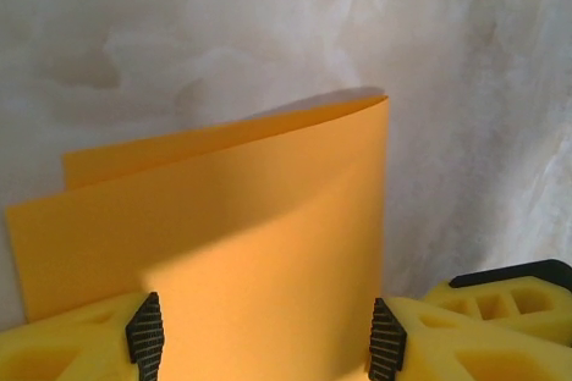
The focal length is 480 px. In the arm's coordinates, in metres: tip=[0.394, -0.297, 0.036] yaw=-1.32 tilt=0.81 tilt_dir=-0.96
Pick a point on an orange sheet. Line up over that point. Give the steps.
Orange sheet: pixel (248, 219)
Going straight down, the gripper lands at: (210, 286)
Offset right in the picture ≈ 0.011 m
Offset up in the picture ≈ 0.014 m
Picture right, in the arm's axes = (cos(yaw), sin(yaw)) = (cos(-1.32), sin(-1.32)) = (0.248, -0.969)
Picture up, in the arm's axes = (-sin(yaw), cos(yaw)) = (0.969, 0.248)
Move = offset right · picture right + offset up · picture up = 0.011 · (0.248, -0.969) + 0.014 · (0.969, 0.248) = (0.016, -0.007) m
Goal = tip + move = (0.394, -0.297) + (0.016, -0.007) = (0.410, -0.304) m
Length of the move = √(0.016² + (-0.007)²) = 0.017 m
Lined up before moving (within 0.02 m)? 0.017 < 0.02, so yes
